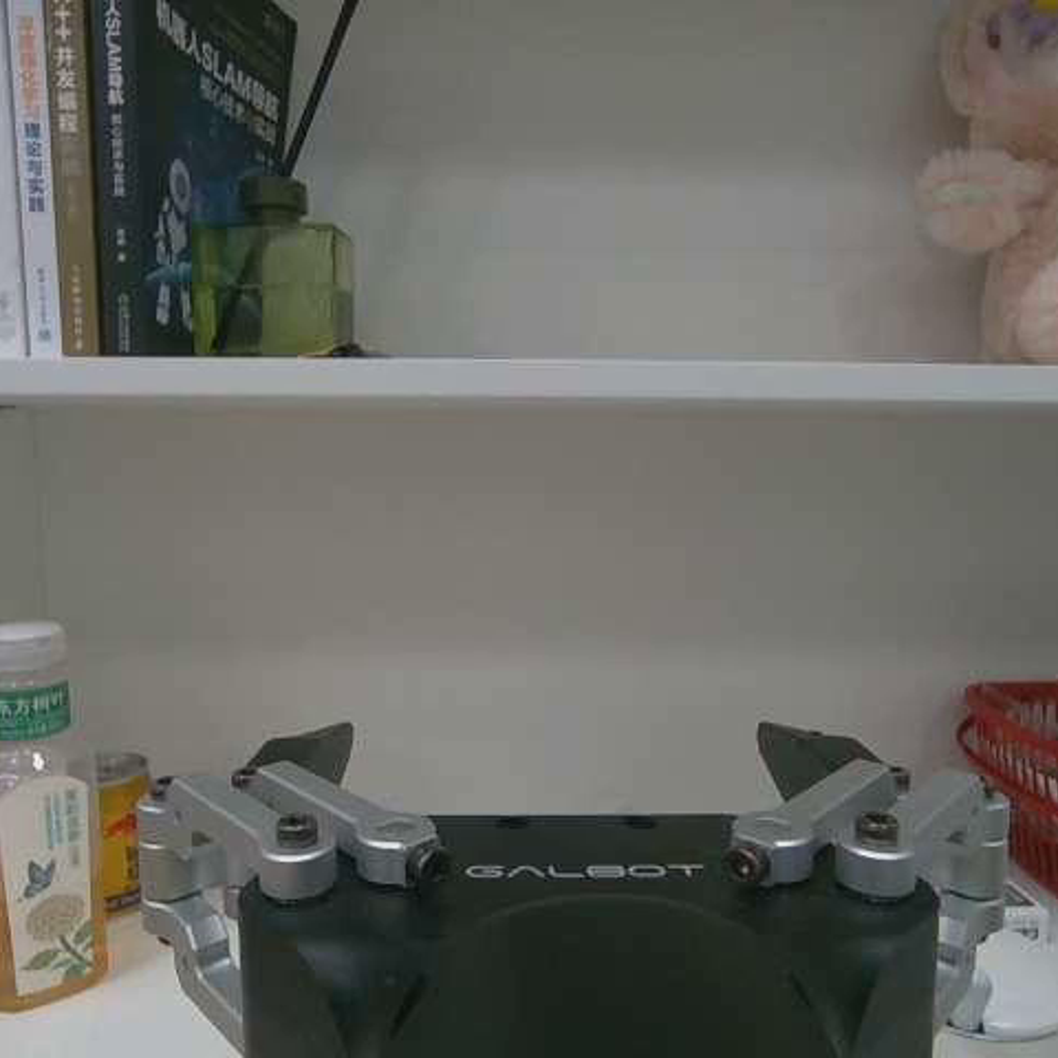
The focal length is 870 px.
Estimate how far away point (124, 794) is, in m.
0.553
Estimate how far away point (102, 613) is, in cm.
67.3
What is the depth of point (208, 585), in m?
0.672
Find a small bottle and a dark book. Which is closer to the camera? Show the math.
Small bottle: pixel (36, 860), depth ≈ 45.7 cm
Dark book: pixel (192, 76), depth ≈ 50.8 cm
Compare the depths: 45.7 < 50.8
Closer: small bottle
